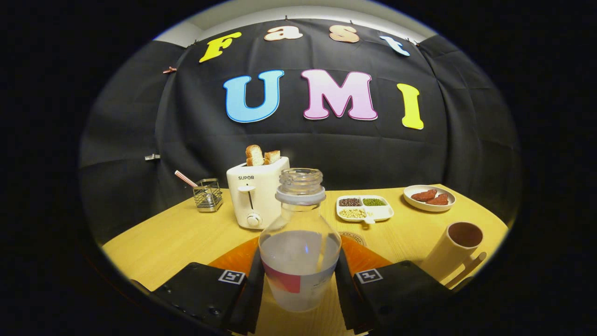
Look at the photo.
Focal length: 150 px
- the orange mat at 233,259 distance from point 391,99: 86.5 centimetres
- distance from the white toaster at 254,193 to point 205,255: 17.9 centimetres
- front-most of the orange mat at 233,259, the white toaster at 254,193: the orange mat
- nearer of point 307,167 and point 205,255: point 205,255
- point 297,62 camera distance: 55.2 centimetres
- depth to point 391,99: 58.9 centimetres
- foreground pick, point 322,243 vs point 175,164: point 322,243
